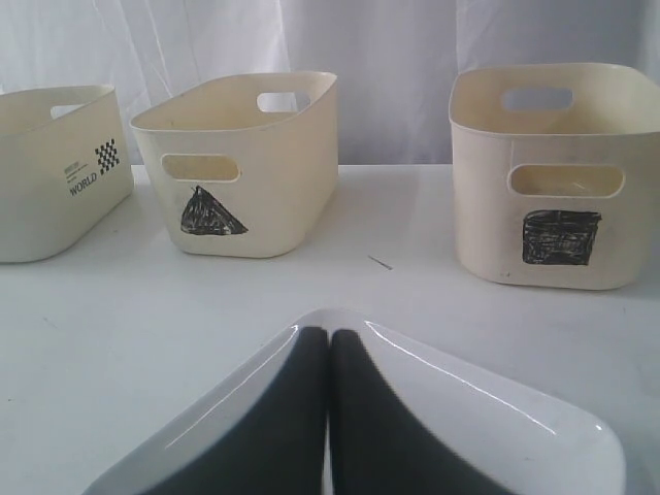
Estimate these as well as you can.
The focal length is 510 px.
- lens-to-surface at (408, 160) distance (mm): 815
- closer to camera (the surface at (187, 414) vs the surface at (622, 61)): surface at (187, 414)
- the surface at (615, 137) camera range (mm): 355
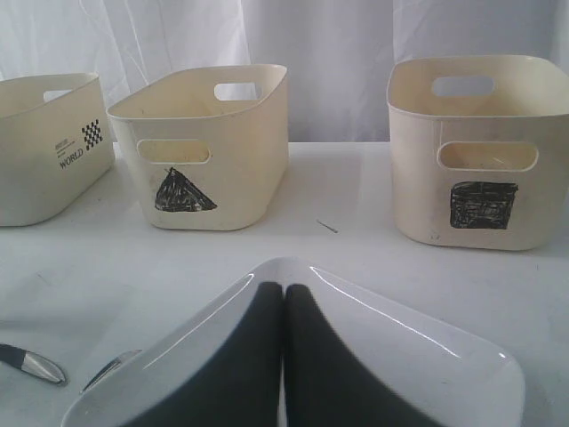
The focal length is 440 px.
- lens-to-surface at (236, 362) distance (mm): 80
- closer to camera (the surface at (38, 65) vs the surface at (502, 126)): surface at (502, 126)
- the surface at (121, 379) camera range (mm): 331
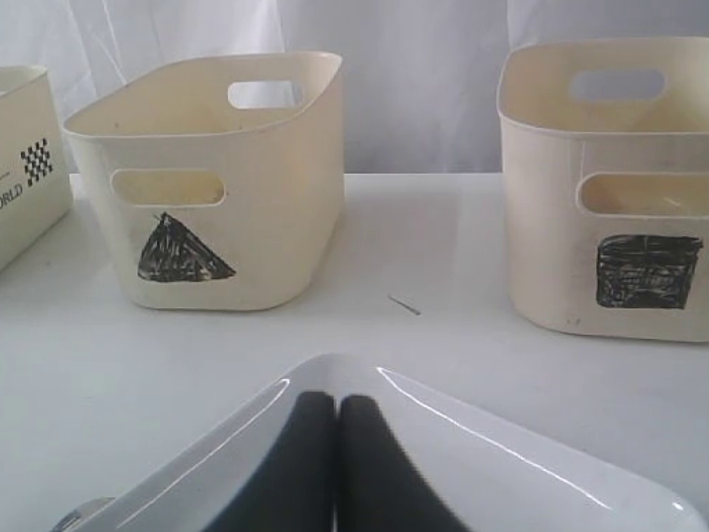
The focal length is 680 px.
- lens-to-surface at (686, 388) distance (mm): 431
- closer to camera (the surface at (526, 102) vs the surface at (560, 291)): surface at (560, 291)
- the surface at (566, 168) camera range (mm): 412
